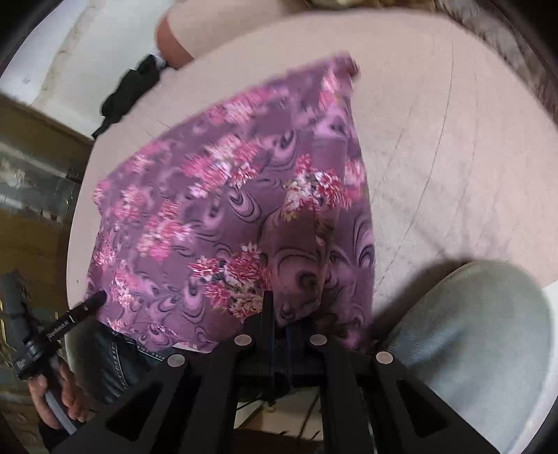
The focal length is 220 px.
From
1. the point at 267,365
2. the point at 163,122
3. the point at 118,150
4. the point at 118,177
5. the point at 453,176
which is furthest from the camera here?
the point at 118,150

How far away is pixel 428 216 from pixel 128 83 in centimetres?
82.4

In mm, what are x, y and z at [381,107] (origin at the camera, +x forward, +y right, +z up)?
(169, 109, 135)

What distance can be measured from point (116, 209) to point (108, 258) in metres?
0.074

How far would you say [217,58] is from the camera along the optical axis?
0.362m

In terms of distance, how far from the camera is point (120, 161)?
0.399 m

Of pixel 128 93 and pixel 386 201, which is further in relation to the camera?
pixel 128 93

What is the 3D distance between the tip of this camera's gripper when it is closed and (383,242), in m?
0.090

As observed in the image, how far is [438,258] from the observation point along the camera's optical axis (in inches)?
5.01

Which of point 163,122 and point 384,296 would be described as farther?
point 163,122

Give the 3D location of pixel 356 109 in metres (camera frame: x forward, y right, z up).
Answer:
(0.180, 0.084, 0.133)

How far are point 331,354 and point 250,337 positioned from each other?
3.1 cm

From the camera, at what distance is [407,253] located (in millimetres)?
138

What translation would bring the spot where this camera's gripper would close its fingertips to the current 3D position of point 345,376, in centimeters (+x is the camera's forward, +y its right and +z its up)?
(-7.4, 2.2, -0.7)

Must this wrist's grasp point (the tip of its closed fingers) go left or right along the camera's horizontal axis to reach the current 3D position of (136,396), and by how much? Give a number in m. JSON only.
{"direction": "left", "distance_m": 0.045}

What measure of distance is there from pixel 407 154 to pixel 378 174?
0.118 ft

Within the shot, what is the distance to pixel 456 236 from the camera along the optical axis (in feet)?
0.400

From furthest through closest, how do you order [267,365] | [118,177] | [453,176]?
[118,177] > [453,176] > [267,365]

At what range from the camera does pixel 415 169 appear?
14.5 cm

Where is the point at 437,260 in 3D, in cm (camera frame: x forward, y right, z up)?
(12.7, 12.3, -1.6)

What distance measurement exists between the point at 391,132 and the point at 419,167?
1.74 inches

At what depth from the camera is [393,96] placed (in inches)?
6.51

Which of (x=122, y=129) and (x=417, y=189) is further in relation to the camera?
(x=122, y=129)

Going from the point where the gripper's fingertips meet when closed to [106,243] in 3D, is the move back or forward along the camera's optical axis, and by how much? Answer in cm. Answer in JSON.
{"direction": "forward", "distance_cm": 12.5}

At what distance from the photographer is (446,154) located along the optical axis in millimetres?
133

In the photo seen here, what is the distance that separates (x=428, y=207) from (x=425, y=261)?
0.043 meters

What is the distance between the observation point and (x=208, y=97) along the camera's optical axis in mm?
300
